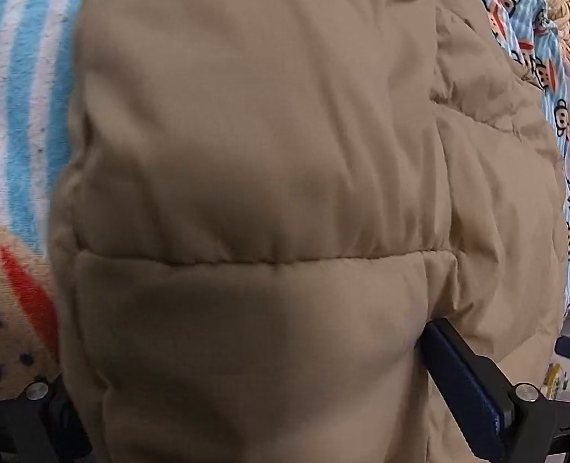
Please report the distance between the lens and the spot at (x=288, y=141). Report lengths in centimeters. Answer: The depth is 5.9 centimeters.
I'd like to know the distance between the spot at (x=10, y=228) and the spot at (x=329, y=304). Report lengths in centimeters. Answer: Close to 8.2 centimeters.
is the spot at (x=10, y=228) closer than 4 centimeters to the camera
Return a boolean. Answer: False
What depth would a depth sensor at the camera report for the spot at (x=329, y=304) in centimeters? Answer: 6.3 centimeters or so.
If you stretched a string from the spot at (x=417, y=288) straight to the spot at (x=338, y=427), how long would it be in centimeters? Answer: 4.0 centimeters
How far into the scene is the spot at (x=338, y=427), counting from the camera in centimeters? Answer: I'd say 6.5 centimeters.
So how far away from us is the spot at (x=505, y=294) in this picture in centimeters? Answer: Roughly 11.6 centimeters from the viewpoint.
